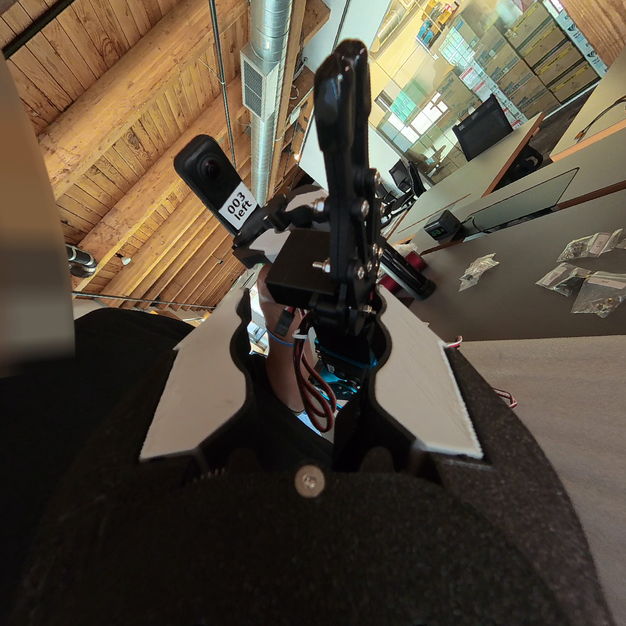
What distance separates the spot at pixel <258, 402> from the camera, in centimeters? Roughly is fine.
36 cm
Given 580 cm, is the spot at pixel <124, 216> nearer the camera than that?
yes
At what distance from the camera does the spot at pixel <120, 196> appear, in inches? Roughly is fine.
124 in
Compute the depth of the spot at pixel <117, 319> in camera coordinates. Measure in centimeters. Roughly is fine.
34 cm
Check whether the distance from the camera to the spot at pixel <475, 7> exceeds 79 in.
yes
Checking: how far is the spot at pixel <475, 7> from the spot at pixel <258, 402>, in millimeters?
4819 mm
